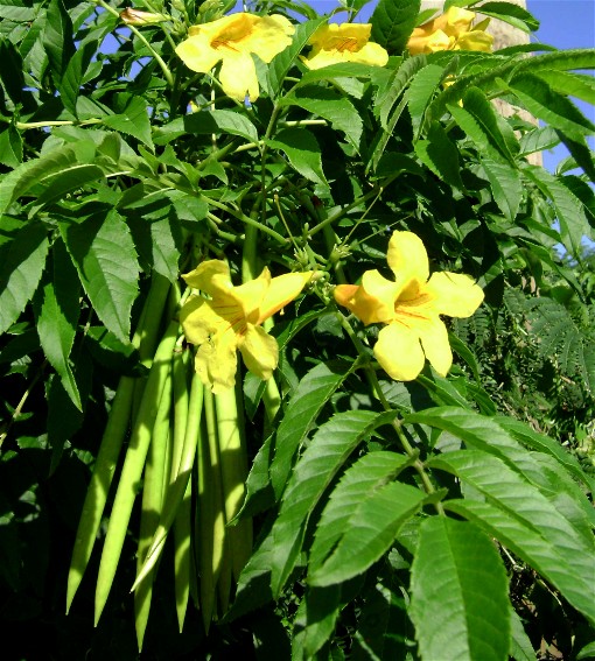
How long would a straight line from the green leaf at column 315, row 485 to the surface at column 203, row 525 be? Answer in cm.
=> 10.5cm
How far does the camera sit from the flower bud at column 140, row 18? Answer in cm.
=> 60.5cm
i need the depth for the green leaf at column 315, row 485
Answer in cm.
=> 44.8cm
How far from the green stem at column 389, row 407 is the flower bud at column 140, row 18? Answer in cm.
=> 25.3cm
